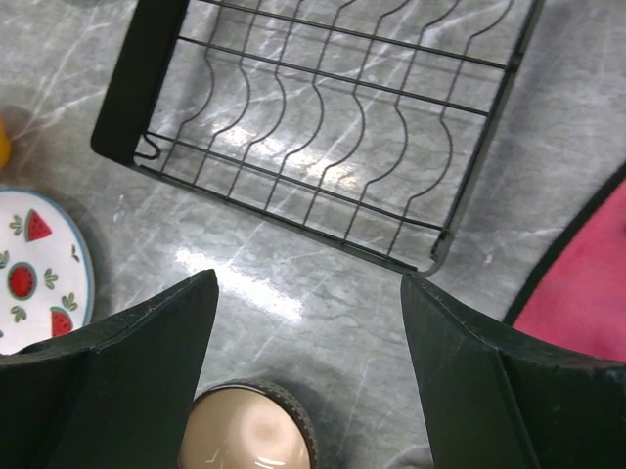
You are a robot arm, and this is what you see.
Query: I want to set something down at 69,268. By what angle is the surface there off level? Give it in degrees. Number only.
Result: 4
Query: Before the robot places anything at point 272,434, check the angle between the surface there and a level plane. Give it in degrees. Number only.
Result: 2
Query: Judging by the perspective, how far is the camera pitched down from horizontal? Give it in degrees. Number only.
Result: 74
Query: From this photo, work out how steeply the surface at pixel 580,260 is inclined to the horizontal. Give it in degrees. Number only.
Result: 8
